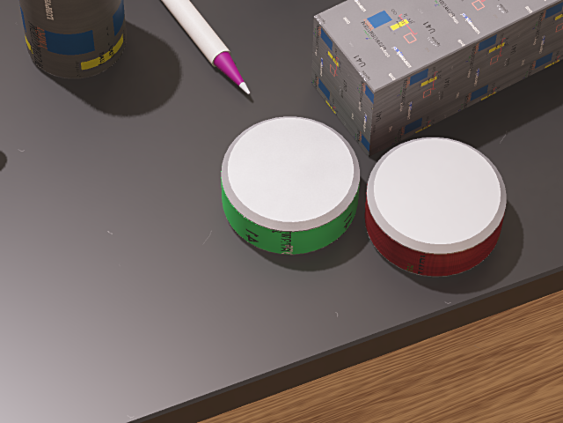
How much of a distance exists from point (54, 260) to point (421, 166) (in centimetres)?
23.2

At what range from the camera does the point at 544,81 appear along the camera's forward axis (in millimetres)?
1224

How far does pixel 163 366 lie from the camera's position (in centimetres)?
110.5

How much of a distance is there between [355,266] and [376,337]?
0.164 feet

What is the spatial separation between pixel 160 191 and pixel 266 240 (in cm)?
8.3

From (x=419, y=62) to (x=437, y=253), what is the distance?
4.73 inches

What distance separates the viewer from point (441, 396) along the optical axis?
202.8cm

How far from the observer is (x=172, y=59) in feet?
4.037

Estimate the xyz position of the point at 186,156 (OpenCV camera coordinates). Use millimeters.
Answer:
(-61, -35, 1188)

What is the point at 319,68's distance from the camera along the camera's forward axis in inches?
47.03

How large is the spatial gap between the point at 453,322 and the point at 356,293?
2.49 inches

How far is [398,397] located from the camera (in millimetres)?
2027

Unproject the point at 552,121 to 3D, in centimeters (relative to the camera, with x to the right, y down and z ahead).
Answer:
(17.5, -5.8, 120.6)

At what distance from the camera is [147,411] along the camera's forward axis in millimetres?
1089

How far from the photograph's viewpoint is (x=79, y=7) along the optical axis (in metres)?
1.157

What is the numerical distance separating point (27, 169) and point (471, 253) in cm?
28.6

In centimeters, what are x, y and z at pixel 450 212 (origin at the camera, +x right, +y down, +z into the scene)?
(10.2, 0.1, 112.5)

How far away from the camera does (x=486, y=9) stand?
3.827 feet
